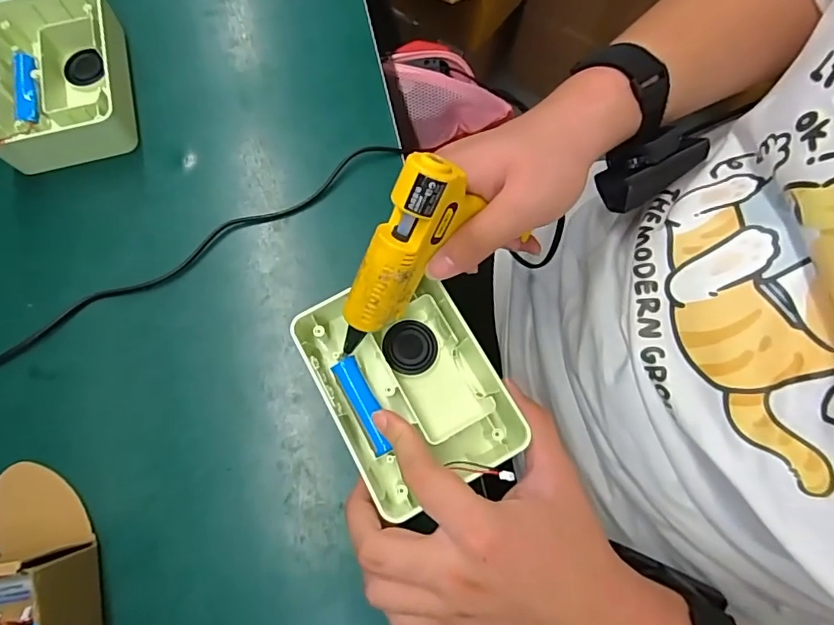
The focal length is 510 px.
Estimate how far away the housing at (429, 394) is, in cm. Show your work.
Opposite edges: (313, 306), (421, 512)
Real size ≈ 15.9 cm
Apparent size = √((421 − 313)² + (512 − 306)²) = 233 px
Depth = focal length × real size / apparent size = 510 × 15.9 / 233 = 34.8 cm
